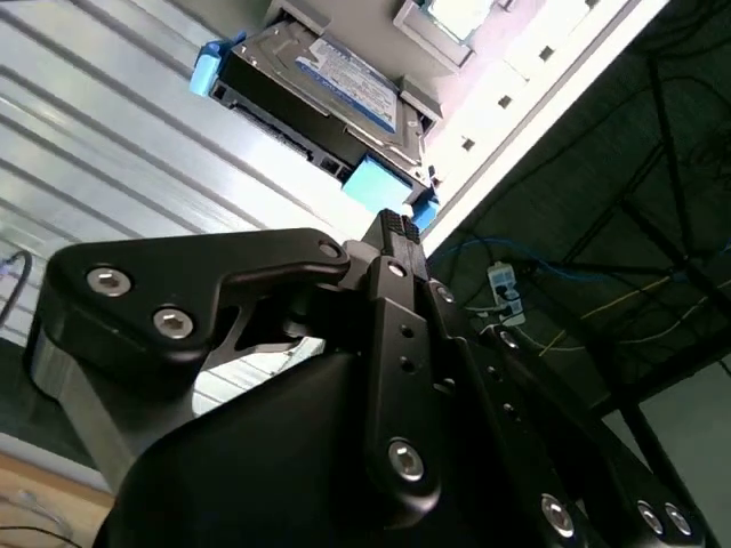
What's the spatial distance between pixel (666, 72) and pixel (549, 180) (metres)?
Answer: 0.347
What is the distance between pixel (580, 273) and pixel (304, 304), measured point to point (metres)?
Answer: 1.389
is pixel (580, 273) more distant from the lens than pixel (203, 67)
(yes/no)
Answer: Yes
